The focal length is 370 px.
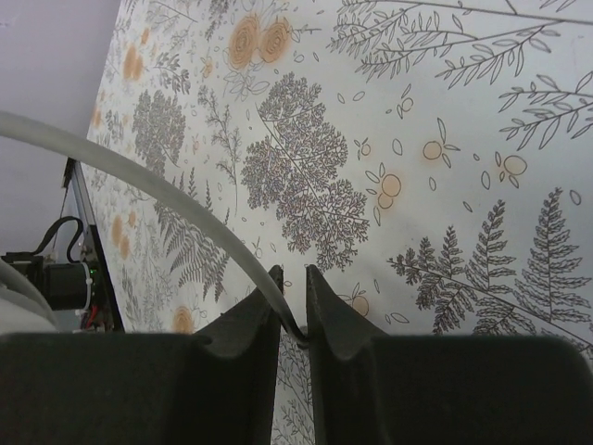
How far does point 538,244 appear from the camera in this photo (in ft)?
0.41

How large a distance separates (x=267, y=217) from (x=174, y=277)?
142 millimetres

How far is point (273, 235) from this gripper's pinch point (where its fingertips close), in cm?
8.4

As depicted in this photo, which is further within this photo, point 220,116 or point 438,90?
point 220,116

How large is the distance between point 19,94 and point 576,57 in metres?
0.72

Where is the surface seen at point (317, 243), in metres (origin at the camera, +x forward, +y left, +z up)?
(0.202, -0.011, -0.009)

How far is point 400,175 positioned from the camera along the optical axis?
0.17 meters

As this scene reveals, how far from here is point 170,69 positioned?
0.37m

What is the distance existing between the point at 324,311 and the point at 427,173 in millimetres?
92

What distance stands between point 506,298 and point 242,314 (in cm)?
9.8

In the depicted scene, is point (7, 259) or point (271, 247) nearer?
point (271, 247)

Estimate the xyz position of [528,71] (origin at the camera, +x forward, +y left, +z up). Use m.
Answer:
(0.131, -0.084, 0.056)

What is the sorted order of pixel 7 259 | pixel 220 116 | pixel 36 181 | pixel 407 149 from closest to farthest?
pixel 407 149, pixel 220 116, pixel 7 259, pixel 36 181

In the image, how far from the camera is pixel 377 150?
0.581 ft

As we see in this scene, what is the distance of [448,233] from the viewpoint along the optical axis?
0.15 m

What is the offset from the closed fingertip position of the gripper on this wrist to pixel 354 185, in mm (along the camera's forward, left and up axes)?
(37, -31, 40)

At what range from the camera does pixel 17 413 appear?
30mm

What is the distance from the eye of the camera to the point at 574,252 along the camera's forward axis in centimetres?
11.7

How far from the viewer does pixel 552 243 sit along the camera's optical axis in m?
0.12

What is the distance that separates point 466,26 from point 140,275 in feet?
1.21

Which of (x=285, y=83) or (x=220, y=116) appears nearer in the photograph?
(x=285, y=83)

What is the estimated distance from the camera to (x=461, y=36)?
0.15 m

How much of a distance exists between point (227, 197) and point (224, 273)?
0.06 meters

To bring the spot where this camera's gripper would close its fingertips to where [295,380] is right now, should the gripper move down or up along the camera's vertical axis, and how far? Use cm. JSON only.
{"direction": "down", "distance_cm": 6.9}

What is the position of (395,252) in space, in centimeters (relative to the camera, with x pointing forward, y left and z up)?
(16.6, -4.5, -1.2)

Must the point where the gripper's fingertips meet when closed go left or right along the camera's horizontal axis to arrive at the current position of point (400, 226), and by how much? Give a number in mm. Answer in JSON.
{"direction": "right", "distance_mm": 49}

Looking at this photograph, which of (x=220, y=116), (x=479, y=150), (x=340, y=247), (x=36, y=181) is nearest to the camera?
(x=479, y=150)
